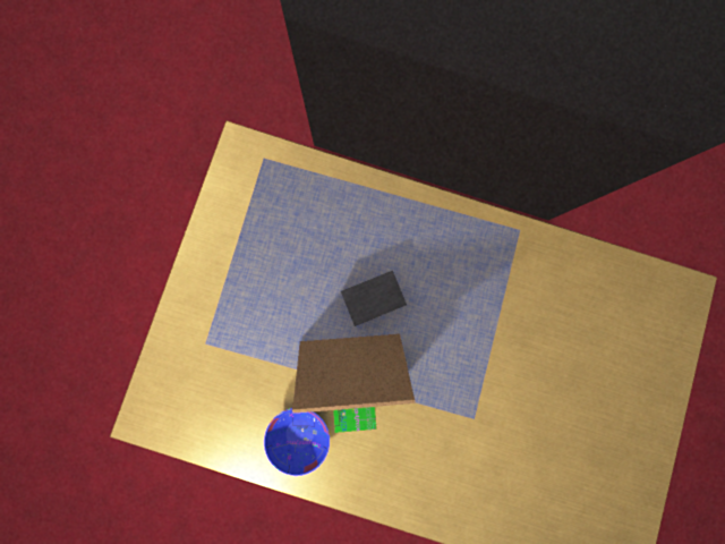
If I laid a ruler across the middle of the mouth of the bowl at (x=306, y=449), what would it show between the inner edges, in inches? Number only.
4
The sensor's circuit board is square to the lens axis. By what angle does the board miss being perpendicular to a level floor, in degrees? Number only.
85
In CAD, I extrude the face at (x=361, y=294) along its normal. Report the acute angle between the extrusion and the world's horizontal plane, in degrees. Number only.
90
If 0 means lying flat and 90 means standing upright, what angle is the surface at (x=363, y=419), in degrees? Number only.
0
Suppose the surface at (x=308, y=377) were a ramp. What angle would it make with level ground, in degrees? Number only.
54
